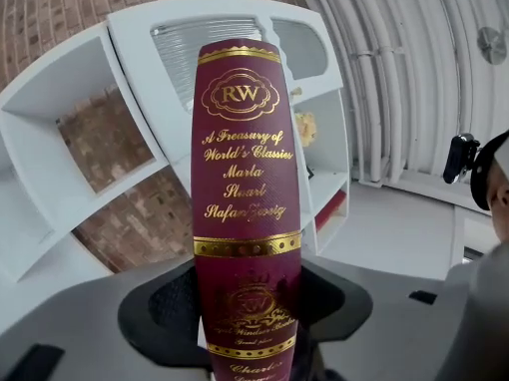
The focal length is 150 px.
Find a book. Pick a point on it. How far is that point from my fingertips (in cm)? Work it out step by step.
Where the fingertips would meet: pixel (255, 248), depth: about 11.0 cm
Book: pixel (247, 223), depth: about 7.0 cm
Ahead = object depth - fingertip depth = 7.0 - 11.0 = -4.0 cm
Right of the fingertips: about -0.7 cm
Down from the fingertips: about -3.2 cm
Total distance = sqrt(ahead^2 + right^2 + down^2) = sqrt((-4.0)^2 + (-0.7)^2 + (-3.2)^2) = 5.2 cm
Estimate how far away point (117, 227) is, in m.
0.450
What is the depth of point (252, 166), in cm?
7.2
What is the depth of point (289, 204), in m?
0.076
